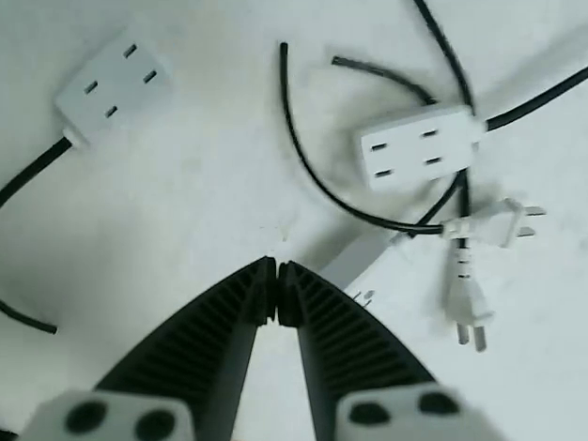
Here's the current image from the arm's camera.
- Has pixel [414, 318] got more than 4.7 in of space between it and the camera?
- yes
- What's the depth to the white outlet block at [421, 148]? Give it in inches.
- Maybe 7.1 in.
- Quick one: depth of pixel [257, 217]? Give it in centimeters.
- Somewhere near 21.3 cm.
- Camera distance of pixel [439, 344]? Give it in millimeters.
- It's 235 mm away.
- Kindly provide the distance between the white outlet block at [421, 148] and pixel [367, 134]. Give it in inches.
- roughly 0.9 in
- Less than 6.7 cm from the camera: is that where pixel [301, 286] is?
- no
